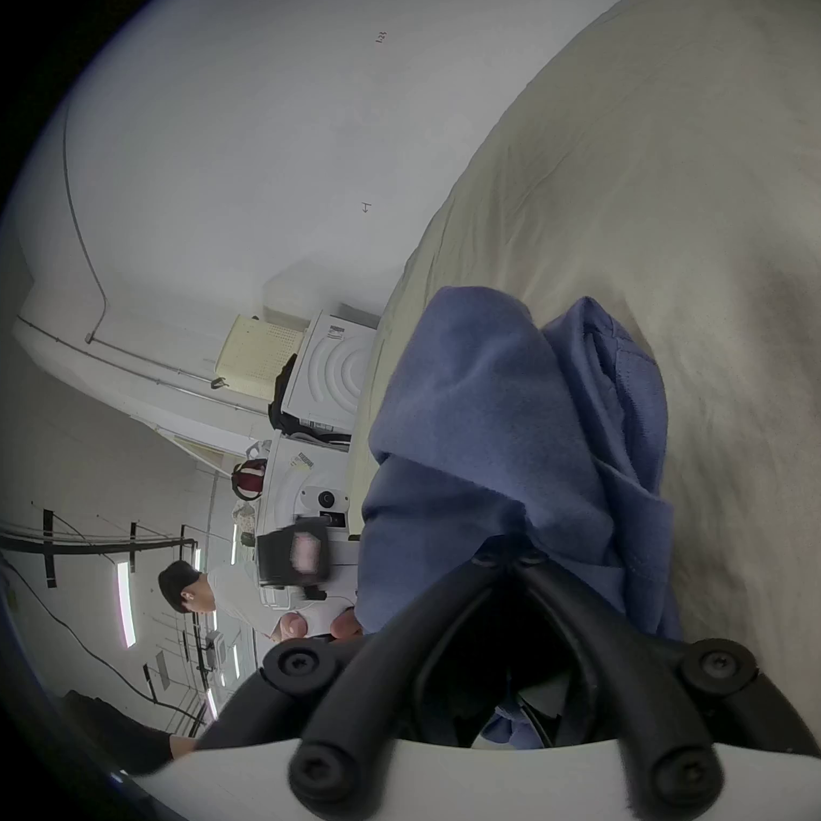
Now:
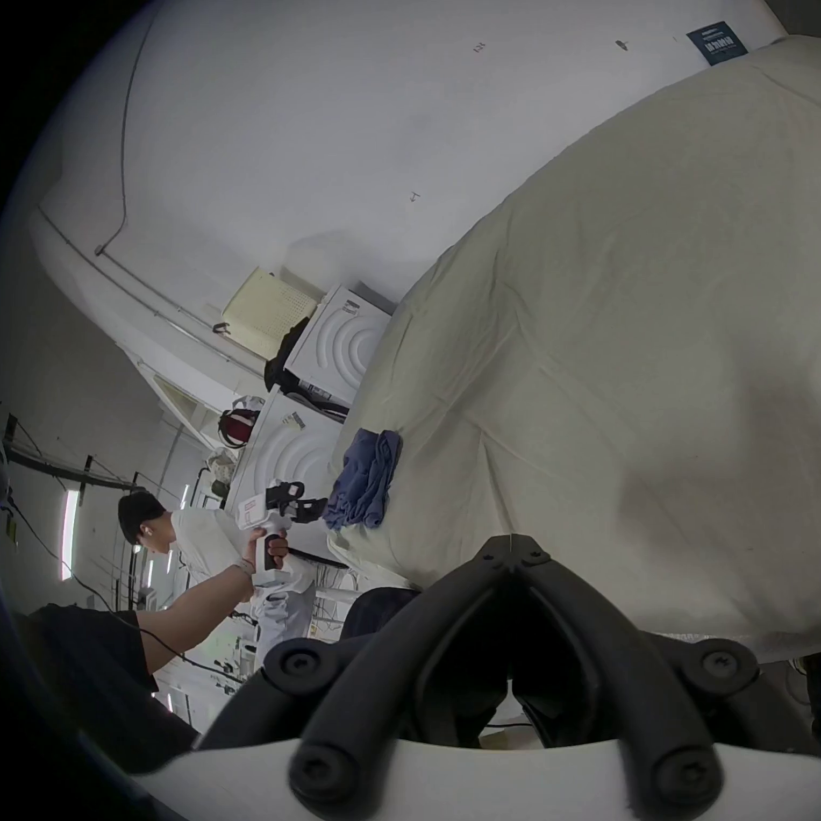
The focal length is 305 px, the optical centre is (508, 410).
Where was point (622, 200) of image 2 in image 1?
[537, 155]
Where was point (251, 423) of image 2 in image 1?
[261, 473]
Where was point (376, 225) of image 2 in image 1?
[338, 244]
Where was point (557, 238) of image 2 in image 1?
[474, 229]
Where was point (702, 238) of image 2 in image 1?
[640, 183]
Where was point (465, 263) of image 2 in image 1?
[417, 271]
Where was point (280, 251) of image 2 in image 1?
[257, 293]
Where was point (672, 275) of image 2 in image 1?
[589, 270]
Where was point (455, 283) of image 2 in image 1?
[408, 296]
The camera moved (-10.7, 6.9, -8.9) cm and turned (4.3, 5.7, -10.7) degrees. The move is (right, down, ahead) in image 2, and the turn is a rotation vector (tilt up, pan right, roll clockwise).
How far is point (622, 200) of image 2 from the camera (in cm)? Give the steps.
In image 1: (537, 155)
Lens distortion: too large to triangulate
Estimated depth ~ 32.7 cm
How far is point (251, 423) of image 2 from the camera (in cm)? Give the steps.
In image 1: (261, 473)
Lens distortion: too large to triangulate
Estimated depth ~ 92.2 cm
